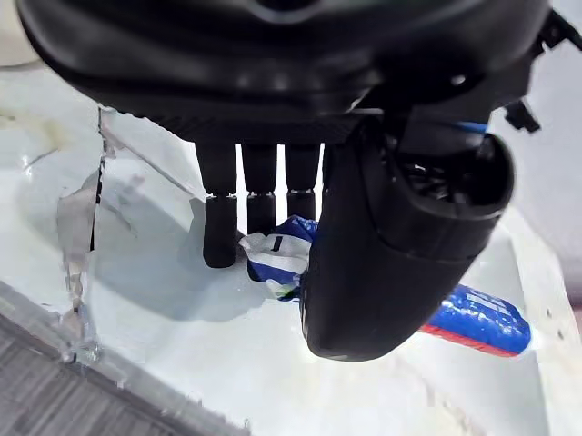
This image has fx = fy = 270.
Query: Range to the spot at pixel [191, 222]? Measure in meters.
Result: Roughly 0.164 m.
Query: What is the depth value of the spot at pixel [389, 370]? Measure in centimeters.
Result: Roughly 19.5 cm.
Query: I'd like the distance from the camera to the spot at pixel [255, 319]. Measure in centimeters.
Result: Roughly 15.9 cm.
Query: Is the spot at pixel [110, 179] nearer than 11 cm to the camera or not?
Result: No.
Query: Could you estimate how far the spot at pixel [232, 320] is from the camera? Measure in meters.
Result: Roughly 0.151 m.
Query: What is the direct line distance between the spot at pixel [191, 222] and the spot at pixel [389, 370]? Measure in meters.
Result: Roughly 0.167 m.
